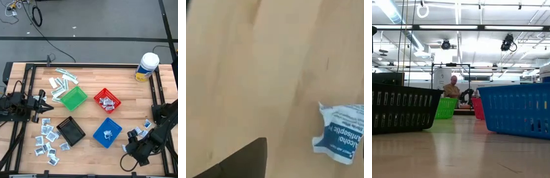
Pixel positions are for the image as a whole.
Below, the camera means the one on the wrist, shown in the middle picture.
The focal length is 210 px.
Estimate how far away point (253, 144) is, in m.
0.092
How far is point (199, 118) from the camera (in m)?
0.170
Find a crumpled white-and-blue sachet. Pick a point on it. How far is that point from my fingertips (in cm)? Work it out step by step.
Where the fingertips would meet: pixel (318, 145), depth ≈ 10.9 cm
Crumpled white-and-blue sachet: pixel (343, 132), depth ≈ 15.1 cm
Forward = object depth − fingertip depth = 15.1 − 10.9 = 4.2 cm
Right of the fingertips ≈ 2.2 cm
Down from the fingertips ≈ -0.2 cm
Straight-line distance = √(forward² + right² + down²) = √(4.2² + 2.2² + (-0.2)²) = 4.7 cm
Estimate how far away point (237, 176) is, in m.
0.065
